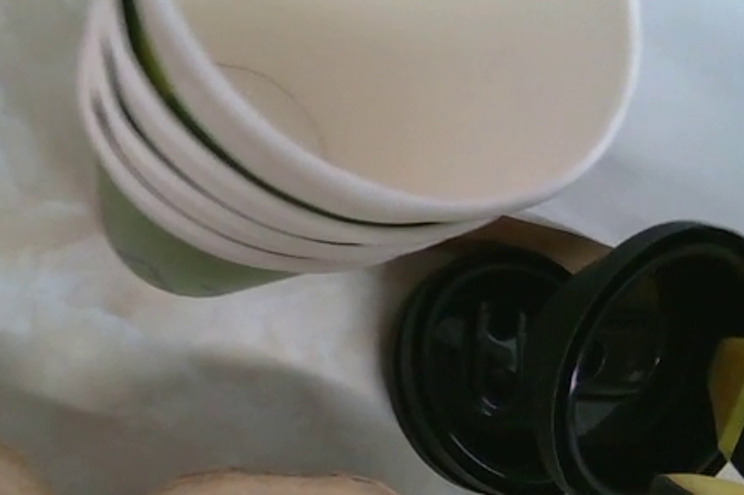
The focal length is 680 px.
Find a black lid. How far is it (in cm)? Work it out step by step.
Location: (460, 392)
Edge pixels: (473, 488), (482, 252)
Apparent span = √((482 - 473)² + (488 - 252)²) = 236 px
Actual span ≈ 8.3 cm
Depth = focal length × actual span / apparent span = 680 × 8.3 / 236 = 23.9 cm
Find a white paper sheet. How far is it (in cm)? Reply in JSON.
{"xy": [698, 154], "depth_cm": 29.2}
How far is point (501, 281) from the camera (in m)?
0.254
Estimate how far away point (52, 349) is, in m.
0.217
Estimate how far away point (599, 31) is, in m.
0.117
